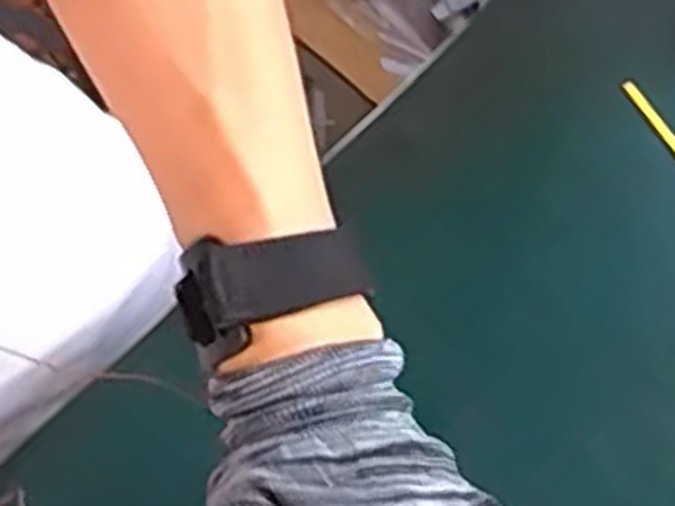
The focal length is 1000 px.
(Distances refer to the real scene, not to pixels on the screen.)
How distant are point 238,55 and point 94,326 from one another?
240 millimetres

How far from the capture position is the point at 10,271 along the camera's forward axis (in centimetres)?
49.4

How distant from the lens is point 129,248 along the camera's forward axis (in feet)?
1.69

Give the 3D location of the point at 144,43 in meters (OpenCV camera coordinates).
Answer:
(-0.054, -0.060, 0.298)

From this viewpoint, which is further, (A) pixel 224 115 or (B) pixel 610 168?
(B) pixel 610 168

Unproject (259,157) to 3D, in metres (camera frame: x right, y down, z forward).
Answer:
(-0.023, -0.028, 0.303)

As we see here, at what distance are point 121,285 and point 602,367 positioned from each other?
239 millimetres

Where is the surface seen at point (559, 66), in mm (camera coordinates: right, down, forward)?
(111, -94, 492)

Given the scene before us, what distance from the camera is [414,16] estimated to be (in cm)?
102.6

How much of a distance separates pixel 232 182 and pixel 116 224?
0.22 metres

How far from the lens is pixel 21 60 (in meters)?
0.48

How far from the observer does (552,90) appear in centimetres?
48.8

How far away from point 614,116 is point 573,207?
0.05 metres

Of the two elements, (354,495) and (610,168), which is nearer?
(354,495)

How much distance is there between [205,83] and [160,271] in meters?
0.24

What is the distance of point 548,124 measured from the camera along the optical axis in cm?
48.2

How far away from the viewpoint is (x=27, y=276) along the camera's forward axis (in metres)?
0.50

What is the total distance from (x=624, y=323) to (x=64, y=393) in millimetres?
280

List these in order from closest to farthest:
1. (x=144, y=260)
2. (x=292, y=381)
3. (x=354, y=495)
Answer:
(x=354, y=495) → (x=292, y=381) → (x=144, y=260)

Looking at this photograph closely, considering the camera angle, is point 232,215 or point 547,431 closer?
point 232,215

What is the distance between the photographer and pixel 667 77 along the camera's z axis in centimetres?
48.1

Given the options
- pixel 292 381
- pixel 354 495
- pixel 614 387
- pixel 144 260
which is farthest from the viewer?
pixel 144 260

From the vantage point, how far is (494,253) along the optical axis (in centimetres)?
46.9
